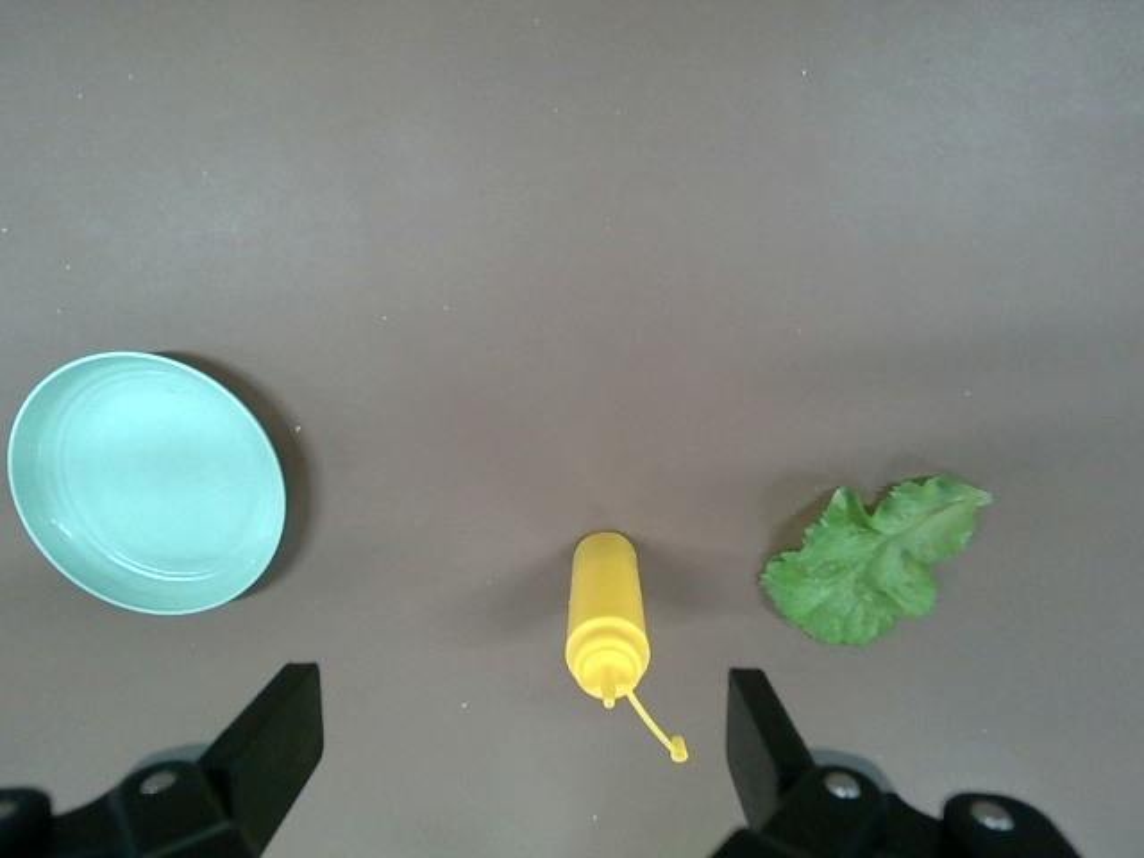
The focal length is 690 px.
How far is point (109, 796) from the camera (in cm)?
10.3
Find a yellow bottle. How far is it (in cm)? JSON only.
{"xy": [610, 651], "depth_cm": 37.4}
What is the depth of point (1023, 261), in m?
0.46
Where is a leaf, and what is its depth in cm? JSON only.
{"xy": [855, 576], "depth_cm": 50.7}
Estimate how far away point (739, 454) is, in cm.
49.7
